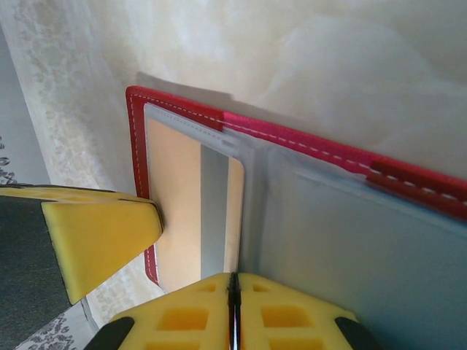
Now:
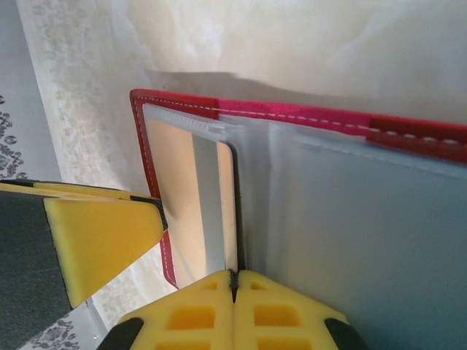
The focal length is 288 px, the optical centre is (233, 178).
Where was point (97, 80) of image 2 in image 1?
[85, 100]
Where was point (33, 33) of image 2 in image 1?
[20, 57]
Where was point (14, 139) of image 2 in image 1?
[6, 161]
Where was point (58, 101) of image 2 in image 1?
[47, 121]
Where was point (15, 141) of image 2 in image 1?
[7, 163]
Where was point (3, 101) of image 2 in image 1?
out of view
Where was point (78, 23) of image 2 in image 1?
[64, 47]
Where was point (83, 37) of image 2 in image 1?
[70, 60]
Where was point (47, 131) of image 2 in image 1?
[38, 151]
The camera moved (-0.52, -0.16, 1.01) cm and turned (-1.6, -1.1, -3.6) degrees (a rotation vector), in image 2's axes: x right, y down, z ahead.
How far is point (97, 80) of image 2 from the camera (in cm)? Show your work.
Same point in image 1: (85, 100)
Lens distortion: small
Corrected for the turn = (85, 100) rotated by (1.6, 1.1, 3.6) degrees = (96, 83)
Parallax in y = 83 − 80 = 3 px, too small to triangulate
Estimated depth ≈ 17.9 cm
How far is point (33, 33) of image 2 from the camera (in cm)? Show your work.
Same point in image 1: (20, 57)
Lens distortion: small
Corrected for the turn = (20, 57) rotated by (1.6, 1.1, 3.6) degrees = (34, 36)
Parallax in y = 36 − 33 = 3 px, too small to triangulate
Estimated depth ≈ 29.5 cm
